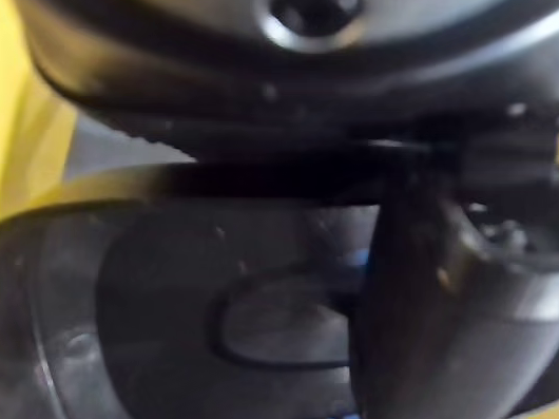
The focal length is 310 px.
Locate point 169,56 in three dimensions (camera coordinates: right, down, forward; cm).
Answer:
(-1.5, -2.2, 4.9)

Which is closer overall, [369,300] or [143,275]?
[369,300]

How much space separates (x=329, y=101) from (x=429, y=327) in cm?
4.3

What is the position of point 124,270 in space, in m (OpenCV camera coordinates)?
(-0.049, 0.020, 0.107)

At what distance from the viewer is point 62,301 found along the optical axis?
0.110 metres

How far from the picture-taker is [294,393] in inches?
4.84

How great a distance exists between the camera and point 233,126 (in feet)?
0.189

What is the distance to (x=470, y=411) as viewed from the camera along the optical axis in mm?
56

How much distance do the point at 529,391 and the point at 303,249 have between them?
12.2 centimetres

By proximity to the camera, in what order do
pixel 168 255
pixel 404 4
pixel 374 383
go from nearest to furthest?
1. pixel 404 4
2. pixel 374 383
3. pixel 168 255

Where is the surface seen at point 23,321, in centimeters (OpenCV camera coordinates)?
(-8.1, 3.6, 10.7)

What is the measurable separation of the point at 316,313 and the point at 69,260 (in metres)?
0.079

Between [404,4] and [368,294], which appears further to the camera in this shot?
[368,294]

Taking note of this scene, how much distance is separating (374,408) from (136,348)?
0.089m

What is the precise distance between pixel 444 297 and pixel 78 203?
8.7cm

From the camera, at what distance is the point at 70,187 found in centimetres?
9.3

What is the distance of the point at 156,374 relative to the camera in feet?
0.406

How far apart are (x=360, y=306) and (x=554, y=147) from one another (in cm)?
5.3

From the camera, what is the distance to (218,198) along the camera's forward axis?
0.081 meters

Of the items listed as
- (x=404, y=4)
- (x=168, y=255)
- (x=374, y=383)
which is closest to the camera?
(x=404, y=4)

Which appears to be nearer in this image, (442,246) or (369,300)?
(442,246)

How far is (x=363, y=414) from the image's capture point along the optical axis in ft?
0.253

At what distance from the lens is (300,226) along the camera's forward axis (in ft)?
0.304
